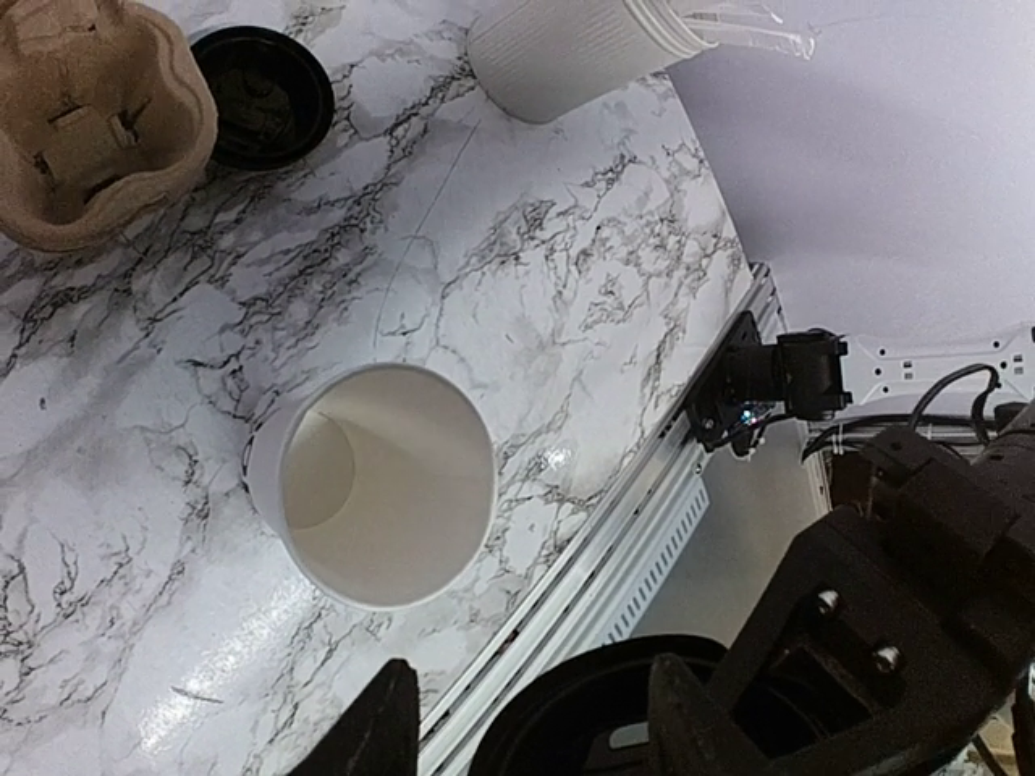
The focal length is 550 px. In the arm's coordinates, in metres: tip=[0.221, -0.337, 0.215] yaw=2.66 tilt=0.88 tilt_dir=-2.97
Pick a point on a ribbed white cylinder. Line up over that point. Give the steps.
Ribbed white cylinder: at (566, 49)
Going straight down, the gripper lands at: (325, 577)
Error right in the image: about 0.158 m
Error up in the image: about 0.293 m
Image right, in the arm's axes = (cos(yaw), sin(yaw)) = (cos(2.66), sin(2.66)) = (-0.886, 0.463)
Image up, in the arm's axes = (-sin(yaw), cos(yaw)) = (-0.463, -0.886)
Move = error right * image right + error up * image up = 0.158 * (-0.886, 0.463) + 0.293 * (-0.463, -0.886) = (-0.276, -0.186) m
Goal = tip + move = (0.221, -0.337) + (-0.276, -0.186) = (-0.055, -0.523) m
Length of the move = sqrt((-0.276)^2 + (-0.186)^2) = 0.333 m
Lined up already (within 0.02 m)? 0.333 >= 0.02, so no
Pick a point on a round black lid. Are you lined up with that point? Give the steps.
Round black lid: at (266, 101)
Going straight down, the gripper lands at: (325, 577)
Error right in the image: about -0.005 m
Error up in the image: about 0.228 m
Image right, in the arm's axes = (cos(yaw), sin(yaw)) = (cos(2.66), sin(2.66)) = (-0.886, 0.463)
Image up, in the arm's axes = (-sin(yaw), cos(yaw)) = (-0.463, -0.886)
Move = error right * image right + error up * image up = -0.005 * (-0.886, 0.463) + 0.228 * (-0.463, -0.886) = (-0.101, -0.204) m
Goal = tip + move = (0.221, -0.337) + (-0.101, -0.204) = (0.120, -0.541) m
Length of the move = sqrt((-0.101)^2 + (-0.204)^2) = 0.228 m
Lined up (within 0.02 m)? 0.228 >= 0.02, so no
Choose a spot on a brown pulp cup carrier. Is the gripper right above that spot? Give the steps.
Brown pulp cup carrier: at (89, 122)
Going straight down, the gripper lands at: (325, 577)
Error right in the image: about -0.098 m
Error up in the image: about 0.189 m
Image right, in the arm's axes = (cos(yaw), sin(yaw)) = (cos(2.66), sin(2.66)) = (-0.886, 0.463)
Image up, in the arm's axes = (-sin(yaw), cos(yaw)) = (-0.463, -0.886)
Move = error right * image right + error up * image up = -0.098 * (-0.886, 0.463) + 0.189 * (-0.463, -0.886) = (-0.001, -0.213) m
Goal = tip + move = (0.221, -0.337) + (-0.001, -0.213) = (0.220, -0.550) m
Length of the move = sqrt((-0.001)^2 + (-0.213)^2) = 0.213 m
Lined up (within 0.02 m)? 0.213 >= 0.02, so no
